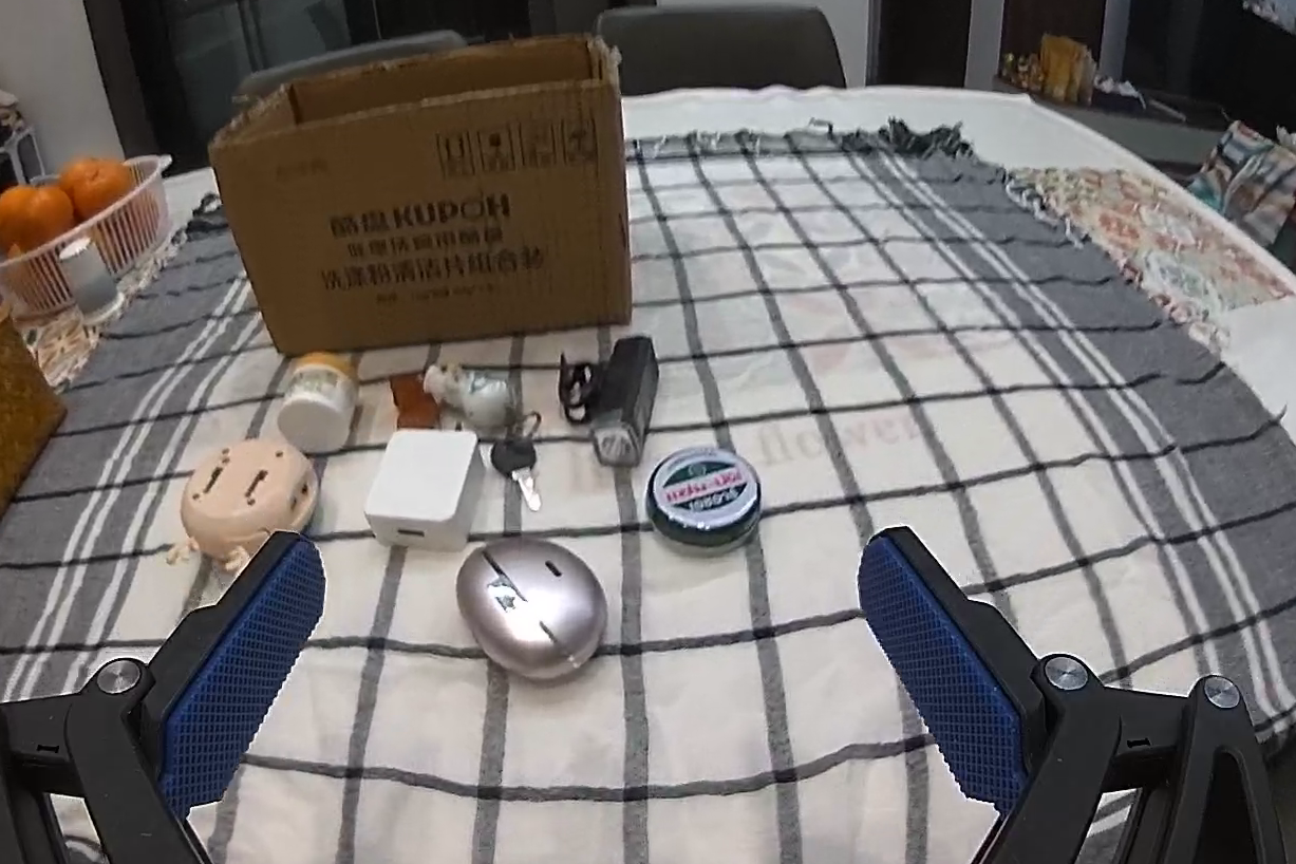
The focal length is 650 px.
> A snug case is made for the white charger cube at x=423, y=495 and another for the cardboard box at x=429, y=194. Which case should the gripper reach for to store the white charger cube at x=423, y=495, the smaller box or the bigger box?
The smaller box.
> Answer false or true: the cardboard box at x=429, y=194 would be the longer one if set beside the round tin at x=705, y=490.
True.
